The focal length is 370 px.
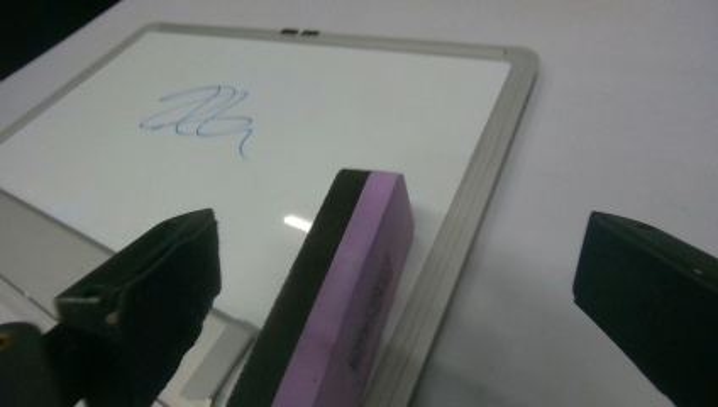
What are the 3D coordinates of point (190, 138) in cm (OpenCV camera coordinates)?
(-13.3, -5.1, 29.1)

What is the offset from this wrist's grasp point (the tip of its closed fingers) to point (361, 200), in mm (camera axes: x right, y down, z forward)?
(-8, -7, 38)

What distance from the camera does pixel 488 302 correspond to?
171mm

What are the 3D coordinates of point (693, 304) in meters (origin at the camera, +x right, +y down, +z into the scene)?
(0.057, 0.017, 0.062)

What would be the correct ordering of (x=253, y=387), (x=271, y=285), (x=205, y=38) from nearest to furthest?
1. (x=253, y=387)
2. (x=271, y=285)
3. (x=205, y=38)

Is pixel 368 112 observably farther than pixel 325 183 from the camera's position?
Yes

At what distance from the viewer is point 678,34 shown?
250mm

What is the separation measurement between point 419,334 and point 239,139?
19.4cm

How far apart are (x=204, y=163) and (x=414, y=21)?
222mm

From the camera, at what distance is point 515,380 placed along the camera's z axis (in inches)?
5.90

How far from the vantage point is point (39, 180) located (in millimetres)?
302

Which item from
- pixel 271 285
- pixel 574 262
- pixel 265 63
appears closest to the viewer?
pixel 574 262

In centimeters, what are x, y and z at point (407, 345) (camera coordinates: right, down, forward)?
(2.1, 6.2, 16.1)

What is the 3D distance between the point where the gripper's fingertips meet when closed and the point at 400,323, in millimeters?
74

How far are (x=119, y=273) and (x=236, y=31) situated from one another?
1.257 ft

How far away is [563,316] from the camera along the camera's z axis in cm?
16.0

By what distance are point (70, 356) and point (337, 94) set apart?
251 millimetres

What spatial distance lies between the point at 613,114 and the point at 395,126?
132mm

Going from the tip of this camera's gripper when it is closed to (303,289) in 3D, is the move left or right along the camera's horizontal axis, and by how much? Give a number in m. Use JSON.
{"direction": "left", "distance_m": 0.028}

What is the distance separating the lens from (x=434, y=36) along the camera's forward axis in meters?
0.309

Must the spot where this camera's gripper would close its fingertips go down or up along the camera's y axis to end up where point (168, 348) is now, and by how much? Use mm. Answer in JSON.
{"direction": "down", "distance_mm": 20}

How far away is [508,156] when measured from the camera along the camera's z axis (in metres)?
0.218

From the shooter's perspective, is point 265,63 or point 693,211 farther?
point 265,63

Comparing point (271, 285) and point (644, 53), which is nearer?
point (271, 285)

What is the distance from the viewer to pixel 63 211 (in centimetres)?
27.2

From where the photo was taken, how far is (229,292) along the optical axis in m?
0.200

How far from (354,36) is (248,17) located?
0.166 meters
